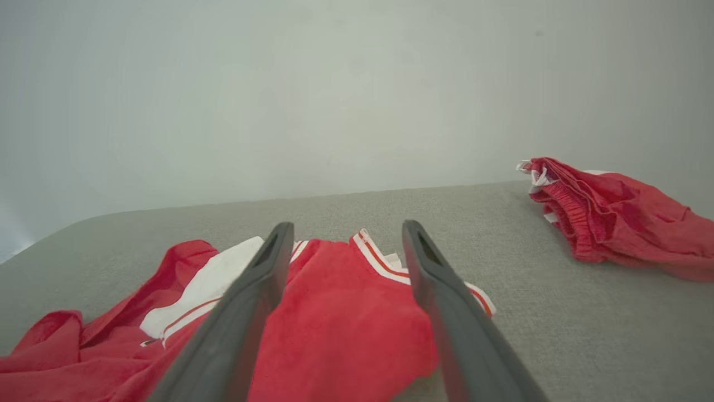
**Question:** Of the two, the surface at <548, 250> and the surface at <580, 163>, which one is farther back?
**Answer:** the surface at <580, 163>

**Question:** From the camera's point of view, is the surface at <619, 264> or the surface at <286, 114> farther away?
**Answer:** the surface at <286, 114>

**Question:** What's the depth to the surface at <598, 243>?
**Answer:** 0.228 m

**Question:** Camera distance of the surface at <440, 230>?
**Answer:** 0.324 m

